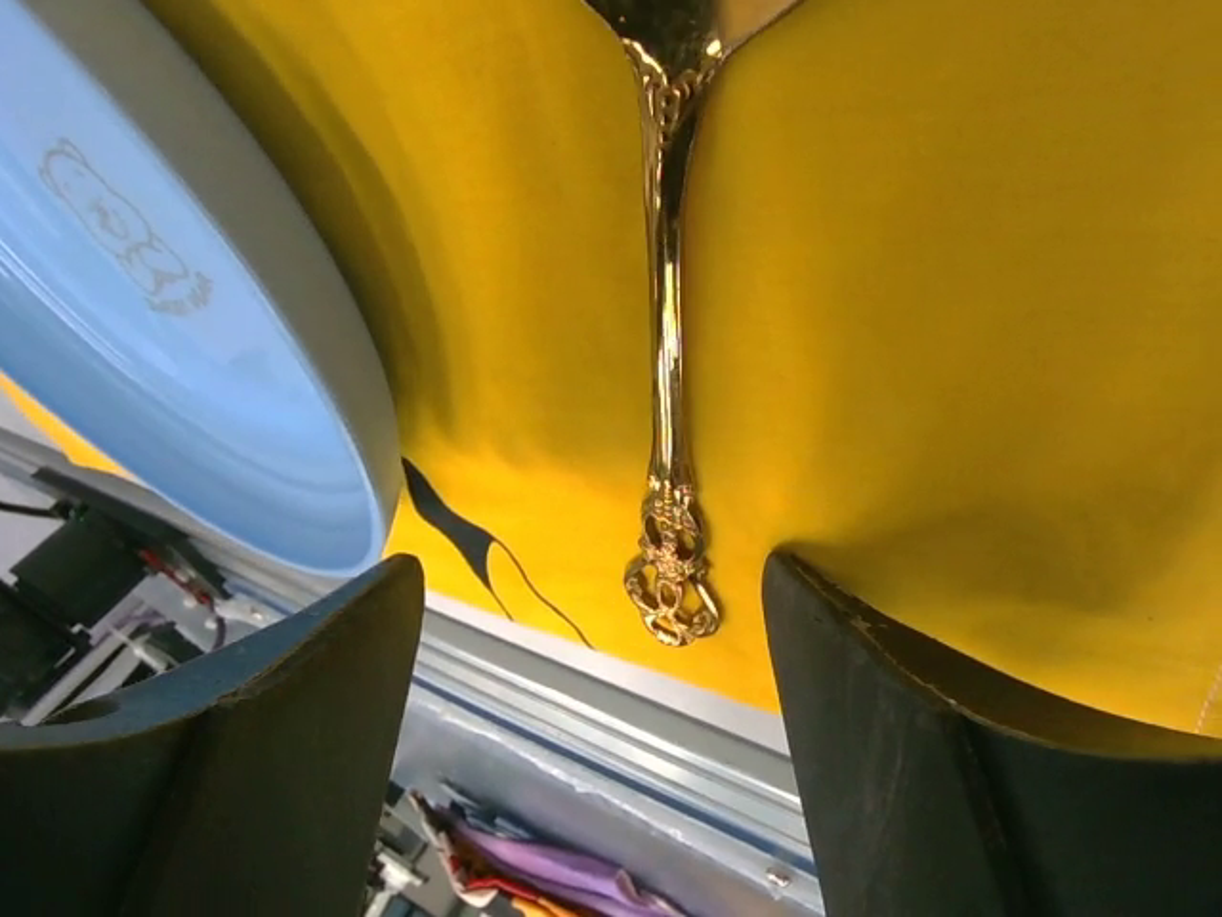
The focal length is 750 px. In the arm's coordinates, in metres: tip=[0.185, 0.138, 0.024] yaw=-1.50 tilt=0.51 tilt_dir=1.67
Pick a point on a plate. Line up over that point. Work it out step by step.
Plate: at (180, 316)
Where the gripper would land: (629, 511)
Offset right in the picture ~ -0.136 m
Offset up in the picture ~ -0.002 m
Picture right, in the arm's axes = (cos(yaw), sin(yaw)) = (cos(-1.50), sin(-1.50)) = (0.071, -0.997)
Picture up, in the arm's axes = (-sin(yaw), cos(yaw)) = (0.997, 0.071)
Move = offset right * picture right + offset up * picture up = -0.136 * (0.071, -0.997) + (-0.002) * (0.997, 0.071) = (-0.012, 0.135) m
Target = tip + move = (0.185, 0.138) + (-0.012, 0.135) = (0.173, 0.273) m
Length of the move = sqrt((-0.012)**2 + 0.135**2) = 0.136 m
Lined up before the move (within 0.02 m)? 0.136 >= 0.02, so no
